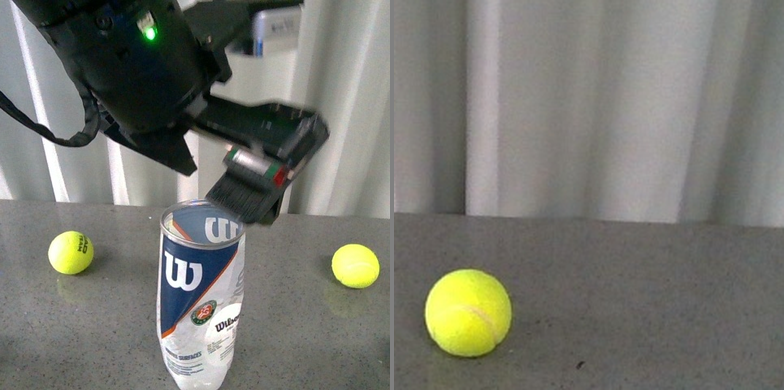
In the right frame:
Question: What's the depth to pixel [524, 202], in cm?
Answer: 70.1 centimetres

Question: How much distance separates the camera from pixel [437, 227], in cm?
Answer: 66.0 centimetres

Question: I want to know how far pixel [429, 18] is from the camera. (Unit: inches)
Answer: 23.7 inches

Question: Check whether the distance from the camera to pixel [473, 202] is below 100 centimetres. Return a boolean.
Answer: true

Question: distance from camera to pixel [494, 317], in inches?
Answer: 18.5 inches

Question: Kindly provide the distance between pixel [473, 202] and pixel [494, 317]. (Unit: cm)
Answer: 24.6 centimetres

